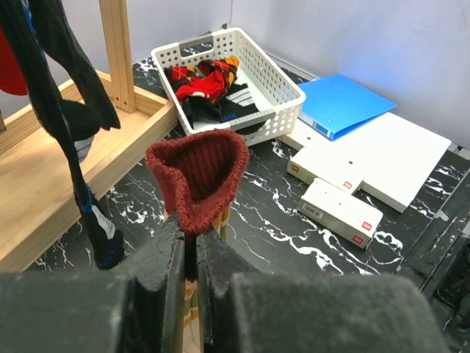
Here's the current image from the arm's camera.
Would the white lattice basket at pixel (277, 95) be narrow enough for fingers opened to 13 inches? yes
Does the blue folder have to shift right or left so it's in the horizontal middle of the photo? left
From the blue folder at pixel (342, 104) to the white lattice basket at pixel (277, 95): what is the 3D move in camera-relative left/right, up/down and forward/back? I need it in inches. 5.8 inches to the left, then 0.3 inches up, then 1.6 inches back
